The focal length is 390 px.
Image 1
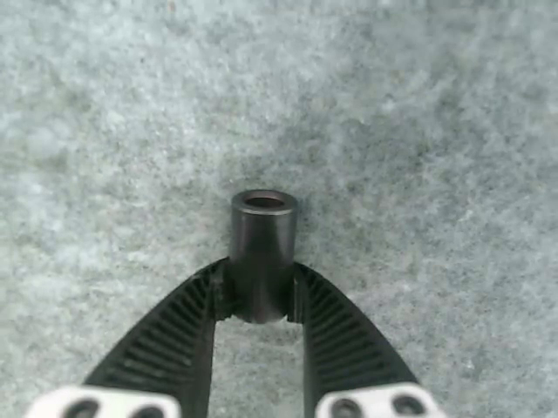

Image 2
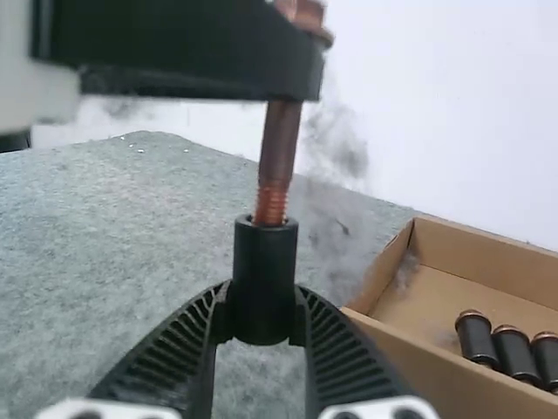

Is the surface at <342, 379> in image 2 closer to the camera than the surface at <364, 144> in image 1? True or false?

True.

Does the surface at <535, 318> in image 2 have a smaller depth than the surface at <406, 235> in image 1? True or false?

False.

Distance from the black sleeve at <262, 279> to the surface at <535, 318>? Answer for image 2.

Roughly 10.5 inches.

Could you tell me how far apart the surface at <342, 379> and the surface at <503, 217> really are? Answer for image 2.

Roughly 15.6 inches.

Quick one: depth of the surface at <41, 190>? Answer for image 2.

Roughly 16.4 inches.

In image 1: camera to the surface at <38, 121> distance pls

Roughly 4.6 inches.

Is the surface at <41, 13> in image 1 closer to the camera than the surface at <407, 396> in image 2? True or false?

False.

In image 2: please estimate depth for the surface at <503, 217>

Roughly 16.4 inches.

